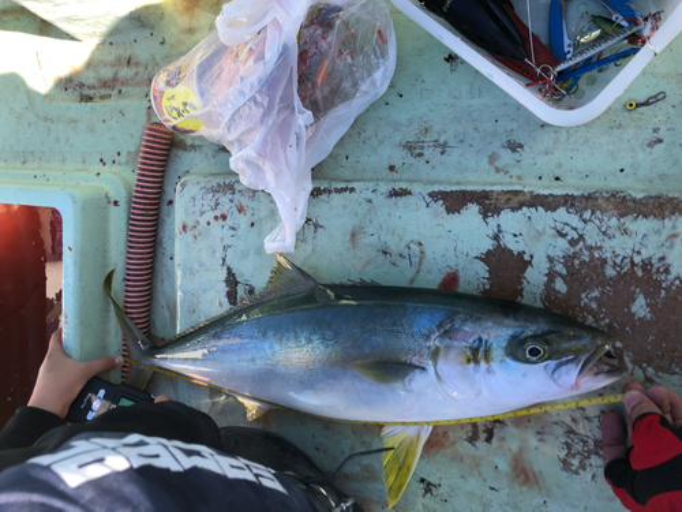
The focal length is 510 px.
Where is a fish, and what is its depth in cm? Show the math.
Location: (383, 357)
Edges: (126, 340), (617, 369)
Size in pixels = √((617 - 126)² + (369 - 340)²) = 492 px
True size ≈ 76.0 cm
Distance = focal length × true size / size in pixels = 510 × 76.0 / 492 = 78.8 cm
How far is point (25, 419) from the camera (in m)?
0.911
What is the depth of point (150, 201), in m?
1.083
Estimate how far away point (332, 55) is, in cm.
88.2
